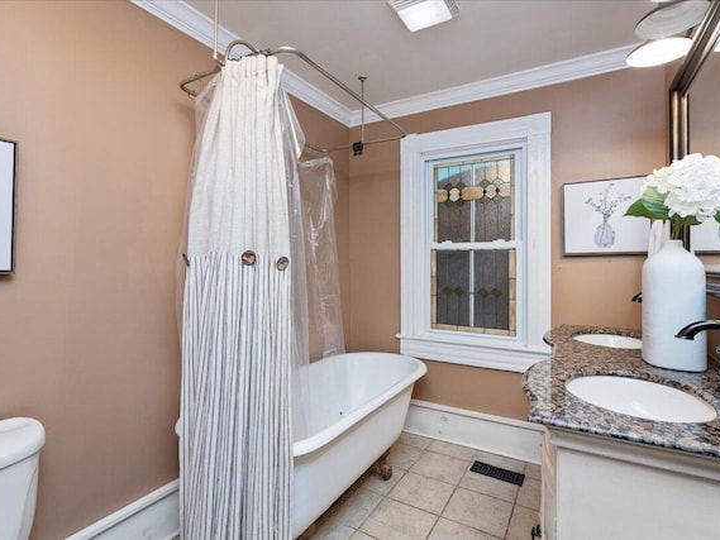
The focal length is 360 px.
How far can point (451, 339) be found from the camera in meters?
2.68

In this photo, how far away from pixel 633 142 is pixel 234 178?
87.9 inches

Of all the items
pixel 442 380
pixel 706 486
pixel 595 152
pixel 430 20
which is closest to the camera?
pixel 706 486

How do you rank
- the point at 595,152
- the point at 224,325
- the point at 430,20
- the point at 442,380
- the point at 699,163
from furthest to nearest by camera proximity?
the point at 442,380 > the point at 595,152 > the point at 430,20 > the point at 224,325 > the point at 699,163

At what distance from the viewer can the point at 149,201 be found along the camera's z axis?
159 centimetres

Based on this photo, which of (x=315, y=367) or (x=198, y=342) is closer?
(x=198, y=342)

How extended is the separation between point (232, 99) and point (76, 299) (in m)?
0.99

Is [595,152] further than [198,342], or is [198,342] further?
[595,152]

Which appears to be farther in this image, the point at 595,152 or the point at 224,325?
the point at 595,152

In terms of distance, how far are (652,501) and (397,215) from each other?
7.46 ft

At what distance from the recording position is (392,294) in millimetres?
2871

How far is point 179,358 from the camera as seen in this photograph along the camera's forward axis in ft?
5.56

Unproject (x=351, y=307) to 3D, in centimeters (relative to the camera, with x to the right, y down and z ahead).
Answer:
(-8, 32, 304)

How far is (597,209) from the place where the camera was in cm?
218

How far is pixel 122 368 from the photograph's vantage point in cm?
149

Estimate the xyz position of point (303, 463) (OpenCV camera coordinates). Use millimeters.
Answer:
(-227, 766, 1410)

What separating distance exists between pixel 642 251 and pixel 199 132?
95.7 inches

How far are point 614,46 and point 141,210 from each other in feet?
8.74

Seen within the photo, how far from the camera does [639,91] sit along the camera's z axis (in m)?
2.11

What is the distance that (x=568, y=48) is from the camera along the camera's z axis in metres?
2.10

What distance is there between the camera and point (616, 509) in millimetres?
810

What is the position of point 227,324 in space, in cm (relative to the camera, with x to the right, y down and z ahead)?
(-51, 21, 135)

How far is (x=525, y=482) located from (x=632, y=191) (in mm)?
1808
